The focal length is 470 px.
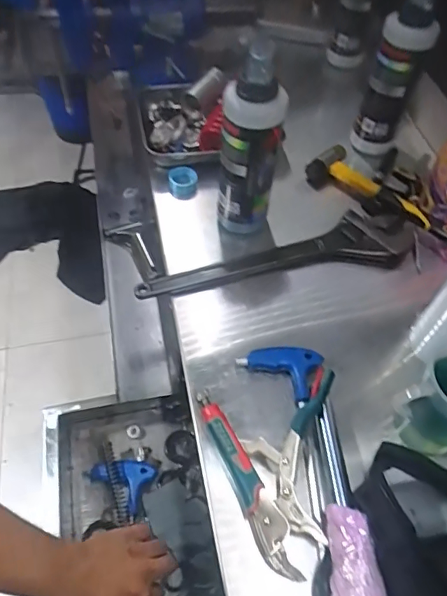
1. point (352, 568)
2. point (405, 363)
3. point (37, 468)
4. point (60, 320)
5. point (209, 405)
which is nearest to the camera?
point (352, 568)

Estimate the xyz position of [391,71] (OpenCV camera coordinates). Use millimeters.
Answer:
(279, -375, 783)

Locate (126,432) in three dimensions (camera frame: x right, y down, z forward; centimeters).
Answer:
(-15.9, 21.9, 77.3)

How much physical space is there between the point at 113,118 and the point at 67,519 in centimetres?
83.5

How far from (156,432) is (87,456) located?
114 millimetres

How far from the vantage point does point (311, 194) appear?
890 mm

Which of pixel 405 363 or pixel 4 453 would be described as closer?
pixel 405 363

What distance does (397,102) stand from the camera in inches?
32.59

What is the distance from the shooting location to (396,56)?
0.755 metres

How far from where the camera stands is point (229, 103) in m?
0.589

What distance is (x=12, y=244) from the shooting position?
6.709 ft

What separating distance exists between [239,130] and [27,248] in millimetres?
1629

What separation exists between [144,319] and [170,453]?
223 millimetres

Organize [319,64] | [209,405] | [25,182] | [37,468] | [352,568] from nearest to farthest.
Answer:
[352,568] < [209,405] < [319,64] < [37,468] < [25,182]

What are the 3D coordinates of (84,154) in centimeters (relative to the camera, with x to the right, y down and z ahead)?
(-67.3, -69.4, 228.5)

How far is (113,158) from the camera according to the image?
995mm

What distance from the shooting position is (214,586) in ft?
2.145

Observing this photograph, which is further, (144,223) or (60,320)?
(60,320)

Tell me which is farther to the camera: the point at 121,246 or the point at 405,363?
the point at 121,246

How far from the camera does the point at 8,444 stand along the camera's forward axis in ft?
4.832

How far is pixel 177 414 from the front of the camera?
25.39 inches

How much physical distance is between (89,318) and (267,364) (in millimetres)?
1301

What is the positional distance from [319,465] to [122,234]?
1.828 feet
